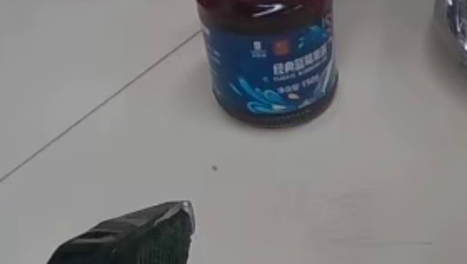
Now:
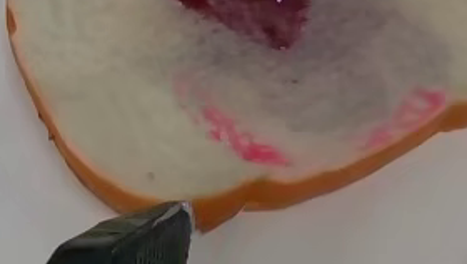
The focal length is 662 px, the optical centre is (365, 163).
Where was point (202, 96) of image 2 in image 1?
out of view
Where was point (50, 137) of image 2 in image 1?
out of view
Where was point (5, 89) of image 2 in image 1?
out of view
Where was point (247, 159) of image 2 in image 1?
out of view
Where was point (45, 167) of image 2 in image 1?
out of view
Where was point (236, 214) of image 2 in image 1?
out of view
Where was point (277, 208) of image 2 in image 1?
out of view
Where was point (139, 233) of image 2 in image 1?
on the gripper
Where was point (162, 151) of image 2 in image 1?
out of view
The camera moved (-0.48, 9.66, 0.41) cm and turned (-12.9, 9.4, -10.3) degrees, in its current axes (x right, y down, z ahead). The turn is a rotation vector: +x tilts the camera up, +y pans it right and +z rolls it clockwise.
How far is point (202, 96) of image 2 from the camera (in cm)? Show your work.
In image 1: out of view, so can't triangulate
Estimated depth ≈ 16.0 cm
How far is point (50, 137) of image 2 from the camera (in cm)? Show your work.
In image 1: out of view, so can't triangulate
Estimated depth ≈ 15.3 cm
